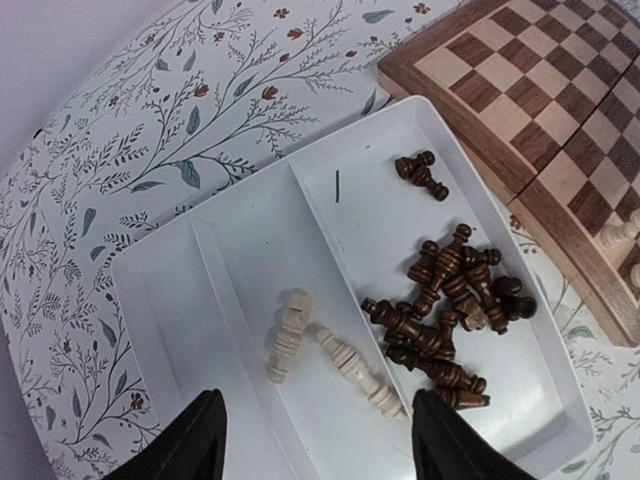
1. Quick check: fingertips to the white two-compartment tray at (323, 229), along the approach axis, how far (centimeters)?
around 13.8 cm
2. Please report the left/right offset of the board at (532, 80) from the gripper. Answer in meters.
right by 0.164 m
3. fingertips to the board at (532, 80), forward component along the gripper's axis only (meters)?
around 0.177 m
